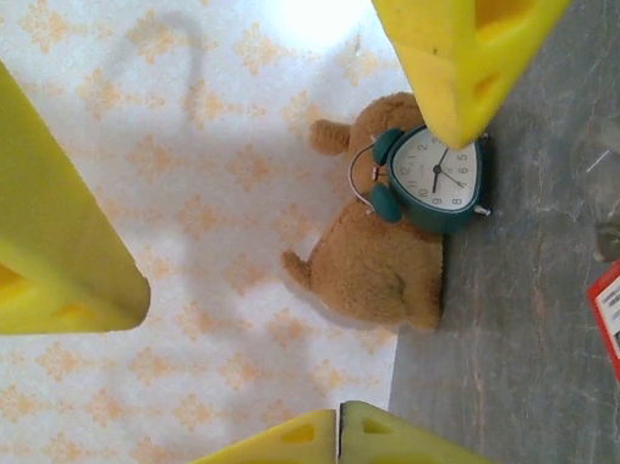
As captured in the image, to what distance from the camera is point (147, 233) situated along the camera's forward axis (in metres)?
0.635

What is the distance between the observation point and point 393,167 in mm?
391

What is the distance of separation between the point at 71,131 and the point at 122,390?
0.355 metres

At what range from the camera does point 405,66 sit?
0.312ft

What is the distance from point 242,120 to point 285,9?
140mm

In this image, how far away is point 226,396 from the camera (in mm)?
684

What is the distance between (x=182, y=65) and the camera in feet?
1.952

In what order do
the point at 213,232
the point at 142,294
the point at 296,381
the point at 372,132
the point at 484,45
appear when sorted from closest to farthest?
1. the point at 484,45
2. the point at 142,294
3. the point at 372,132
4. the point at 213,232
5. the point at 296,381

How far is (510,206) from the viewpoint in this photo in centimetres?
34.9

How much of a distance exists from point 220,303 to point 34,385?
285 millimetres

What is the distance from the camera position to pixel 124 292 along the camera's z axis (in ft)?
0.302

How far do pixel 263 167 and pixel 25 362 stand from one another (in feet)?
1.386

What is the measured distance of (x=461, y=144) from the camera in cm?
9.0

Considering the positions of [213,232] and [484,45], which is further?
[213,232]

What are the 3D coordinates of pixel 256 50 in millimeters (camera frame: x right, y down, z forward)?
(-64, -219, 593)

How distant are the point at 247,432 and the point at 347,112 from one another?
474mm

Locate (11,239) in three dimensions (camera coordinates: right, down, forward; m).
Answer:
(-0.041, 0.001, 0.068)

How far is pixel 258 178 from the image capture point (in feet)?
2.045

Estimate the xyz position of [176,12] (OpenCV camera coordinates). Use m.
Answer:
(-0.156, -0.258, 0.583)

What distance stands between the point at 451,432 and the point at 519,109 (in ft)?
0.939

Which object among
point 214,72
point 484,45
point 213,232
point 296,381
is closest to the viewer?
point 484,45

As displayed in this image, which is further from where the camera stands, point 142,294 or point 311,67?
point 311,67

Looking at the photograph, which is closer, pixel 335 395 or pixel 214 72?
pixel 214 72
